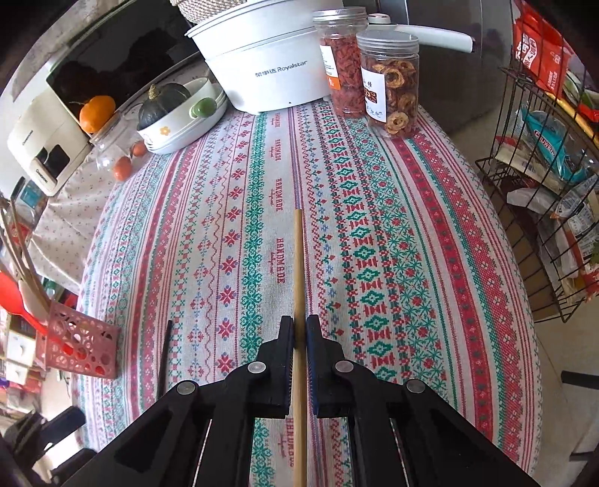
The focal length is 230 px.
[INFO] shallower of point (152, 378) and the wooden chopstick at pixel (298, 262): the wooden chopstick at pixel (298, 262)
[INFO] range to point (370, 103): 18.5 centimetres
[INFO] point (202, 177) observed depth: 26.2 centimetres
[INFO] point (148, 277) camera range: 22.0 centimetres
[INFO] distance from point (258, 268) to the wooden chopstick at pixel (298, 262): 5.3 centimetres
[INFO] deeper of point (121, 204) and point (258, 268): point (121, 204)
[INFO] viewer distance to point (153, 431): 4.7 centimetres
